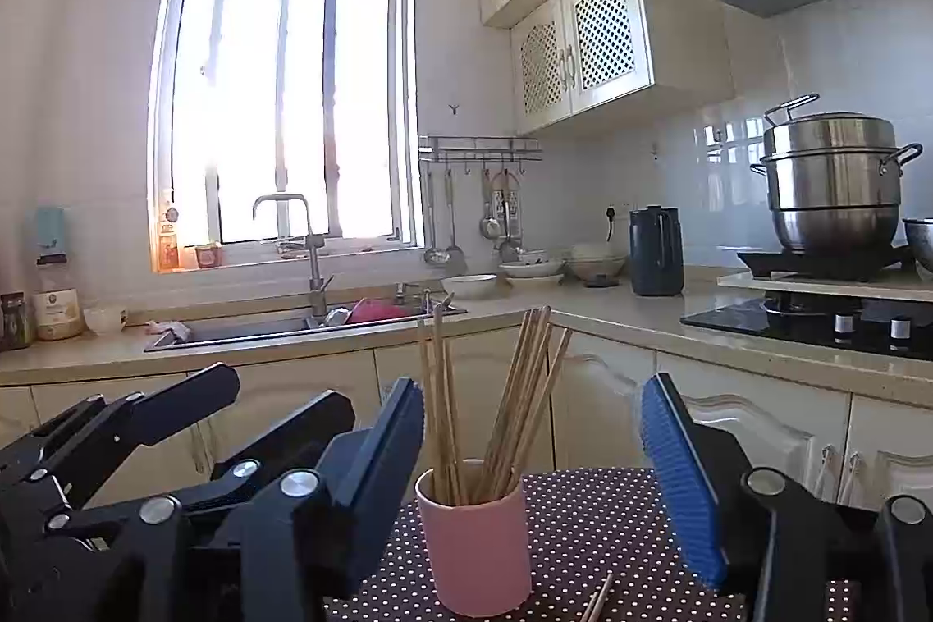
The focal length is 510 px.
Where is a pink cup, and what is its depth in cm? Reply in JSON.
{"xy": [477, 548], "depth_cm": 30.5}
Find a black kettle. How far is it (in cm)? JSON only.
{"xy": [655, 230], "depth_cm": 123.0}
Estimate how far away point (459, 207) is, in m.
1.70
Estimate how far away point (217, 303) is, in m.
1.31
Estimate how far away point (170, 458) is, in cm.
79.7
